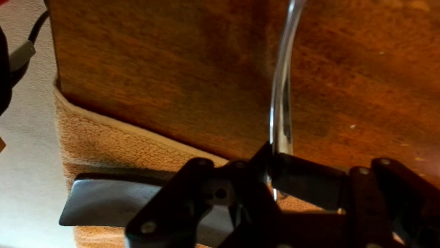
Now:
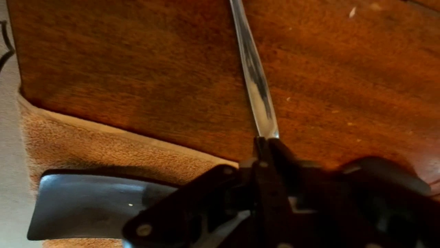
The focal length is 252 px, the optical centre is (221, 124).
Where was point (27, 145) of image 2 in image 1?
[62, 138]
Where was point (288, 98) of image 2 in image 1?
[352, 126]
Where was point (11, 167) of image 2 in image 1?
[43, 116]
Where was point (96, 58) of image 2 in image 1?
[141, 61]
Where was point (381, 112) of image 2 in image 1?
out of view
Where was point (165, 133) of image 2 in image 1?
[205, 143]
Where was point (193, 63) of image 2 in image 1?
[250, 78]
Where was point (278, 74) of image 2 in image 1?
[349, 100]
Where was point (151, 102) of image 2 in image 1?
[195, 112]
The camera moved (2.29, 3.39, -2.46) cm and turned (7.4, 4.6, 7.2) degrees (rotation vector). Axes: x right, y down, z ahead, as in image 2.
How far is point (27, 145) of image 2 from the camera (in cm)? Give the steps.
In image 1: (62, 138)
Lens distortion: small
Corrected for the turn = (62, 138) rotated by (-7.4, -4.6, -7.2) degrees = (34, 196)
Disparity in y = 196 - 145 = 51 px
Pixels from centre = 196 - 124 = 72 px
Depth = (focal length × move down - pixels from centre × move ahead) / disparity = (252 × 3.39 - 72 × (-2.46)) / 51 = (854.28 - (-177.12)) / 51 = 1031.4 / 51 = 20.2 cm
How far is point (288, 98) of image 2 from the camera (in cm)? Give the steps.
In image 1: (352, 126)
Lens distortion: small
Corrected for the turn = (352, 126) rotated by (-7.4, -4.6, -7.2) degrees = (329, 143)
Disparity in y = 143 - 98 = 45 px
Pixels from centre = 143 - 124 = 19 px
Depth = (focal length × move down - pixels from centre × move ahead) / disparity = (252 × 3.39 - 19 × (-2.46)) / 45 = (854.28 - (-46.74)) / 45 = 901.02 / 45 = 20.0 cm
